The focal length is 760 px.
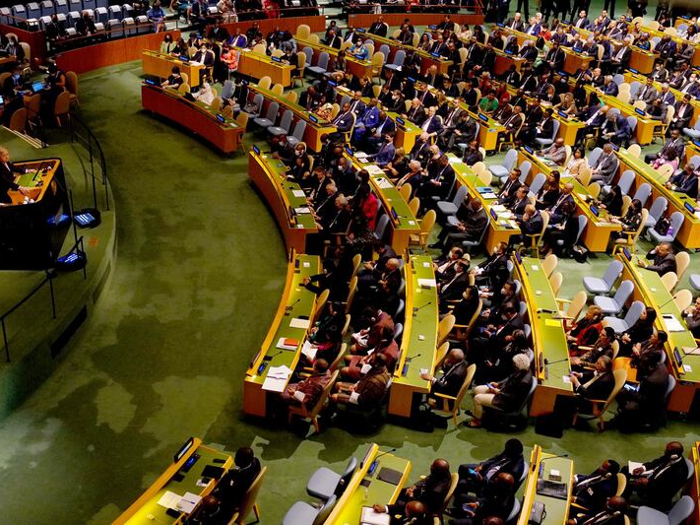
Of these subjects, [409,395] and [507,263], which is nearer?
[409,395]

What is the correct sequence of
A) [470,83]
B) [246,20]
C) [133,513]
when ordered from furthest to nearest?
[246,20], [470,83], [133,513]

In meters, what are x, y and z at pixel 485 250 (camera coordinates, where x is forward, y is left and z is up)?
(14.39, -2.58, 0.22)

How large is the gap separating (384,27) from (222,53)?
645cm

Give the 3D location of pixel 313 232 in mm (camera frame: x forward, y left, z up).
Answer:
(13485, 649, 526)

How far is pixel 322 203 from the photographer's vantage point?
47.0ft

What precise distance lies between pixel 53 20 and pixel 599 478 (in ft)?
70.1

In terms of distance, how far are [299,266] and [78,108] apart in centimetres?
1031

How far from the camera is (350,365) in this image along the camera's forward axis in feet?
34.9

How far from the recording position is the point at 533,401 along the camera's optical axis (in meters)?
10.2

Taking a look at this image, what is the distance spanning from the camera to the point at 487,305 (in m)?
12.2

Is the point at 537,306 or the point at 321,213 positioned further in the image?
the point at 321,213

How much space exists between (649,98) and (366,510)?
16523 millimetres

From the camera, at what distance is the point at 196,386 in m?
10.6

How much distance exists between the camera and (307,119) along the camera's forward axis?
17.7 metres

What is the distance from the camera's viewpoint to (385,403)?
10124 mm

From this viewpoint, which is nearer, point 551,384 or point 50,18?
point 551,384

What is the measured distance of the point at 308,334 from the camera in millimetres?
11025

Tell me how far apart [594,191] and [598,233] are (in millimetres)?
1410

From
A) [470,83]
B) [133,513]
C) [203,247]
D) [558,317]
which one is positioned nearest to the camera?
[133,513]

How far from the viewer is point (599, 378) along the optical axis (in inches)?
398

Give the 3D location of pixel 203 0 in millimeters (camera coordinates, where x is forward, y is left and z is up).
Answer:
(26314, 5110, 9121)

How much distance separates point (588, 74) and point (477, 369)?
555 inches
